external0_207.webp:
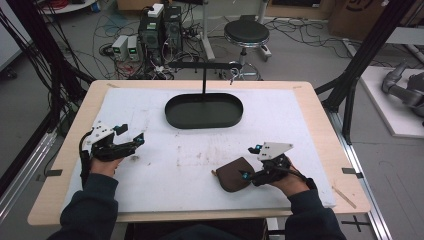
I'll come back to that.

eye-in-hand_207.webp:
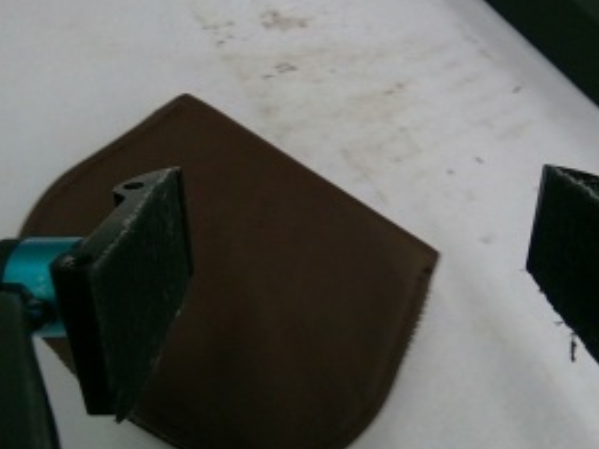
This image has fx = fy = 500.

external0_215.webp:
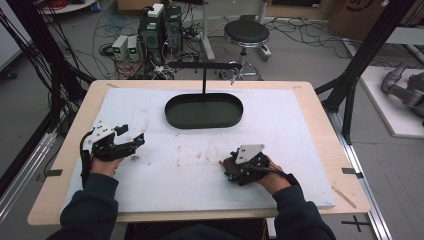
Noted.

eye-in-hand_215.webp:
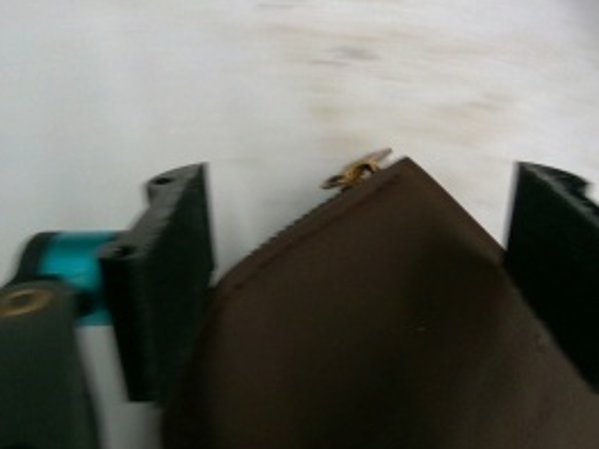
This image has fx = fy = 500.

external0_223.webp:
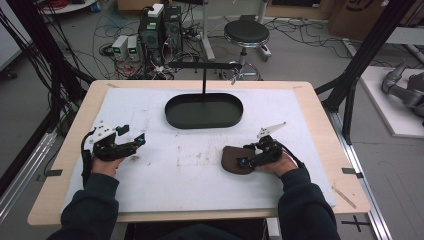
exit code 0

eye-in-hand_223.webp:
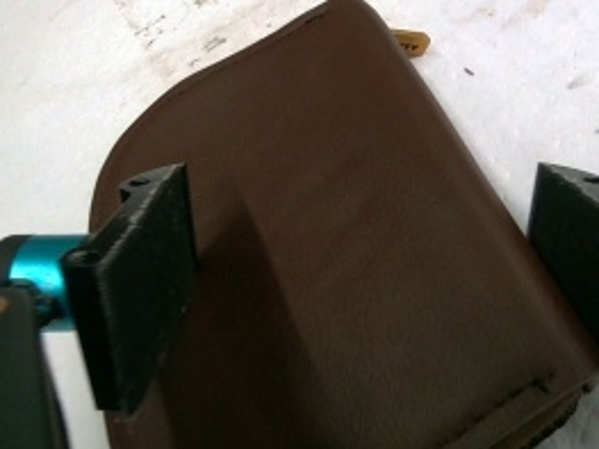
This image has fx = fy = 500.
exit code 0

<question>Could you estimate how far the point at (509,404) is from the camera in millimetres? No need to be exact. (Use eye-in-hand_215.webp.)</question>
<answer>105 millimeters</answer>
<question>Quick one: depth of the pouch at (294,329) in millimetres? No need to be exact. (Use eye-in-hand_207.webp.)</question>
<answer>151 millimeters</answer>
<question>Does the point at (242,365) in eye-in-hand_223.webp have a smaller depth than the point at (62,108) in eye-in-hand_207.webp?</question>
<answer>yep</answer>
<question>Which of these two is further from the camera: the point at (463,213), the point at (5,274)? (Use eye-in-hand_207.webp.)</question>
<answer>the point at (463,213)</answer>
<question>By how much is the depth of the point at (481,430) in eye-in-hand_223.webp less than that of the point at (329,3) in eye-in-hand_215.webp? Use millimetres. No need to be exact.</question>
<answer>91 millimeters</answer>
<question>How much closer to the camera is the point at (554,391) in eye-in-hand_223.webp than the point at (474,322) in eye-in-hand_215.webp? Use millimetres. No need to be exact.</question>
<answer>38 millimeters</answer>
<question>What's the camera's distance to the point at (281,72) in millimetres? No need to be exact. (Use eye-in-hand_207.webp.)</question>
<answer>212 millimeters</answer>
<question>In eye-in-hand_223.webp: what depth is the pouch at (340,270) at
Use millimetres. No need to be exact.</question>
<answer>99 millimeters</answer>
